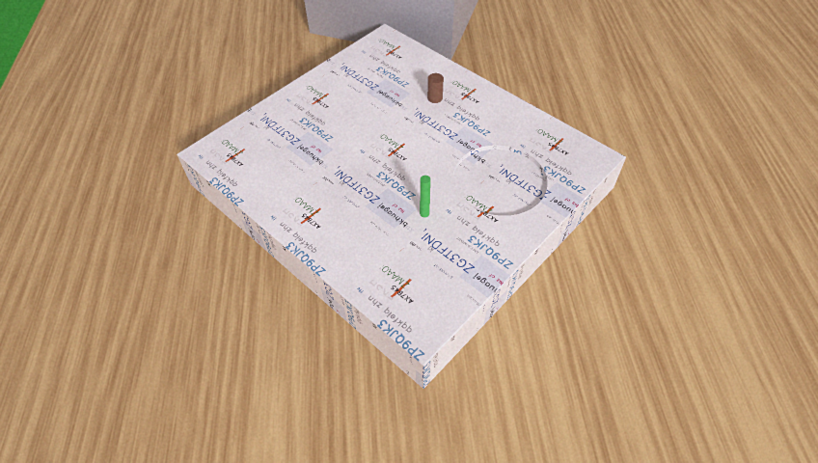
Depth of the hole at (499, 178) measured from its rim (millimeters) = 3
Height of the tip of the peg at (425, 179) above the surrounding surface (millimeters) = 24
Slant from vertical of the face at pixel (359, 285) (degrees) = 90
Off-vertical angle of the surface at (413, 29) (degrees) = 0
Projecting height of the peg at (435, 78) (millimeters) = 14
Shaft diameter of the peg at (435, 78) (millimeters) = 8
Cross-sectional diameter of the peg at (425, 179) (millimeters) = 5
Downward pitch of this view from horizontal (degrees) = 53
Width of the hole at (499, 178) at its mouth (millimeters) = 46
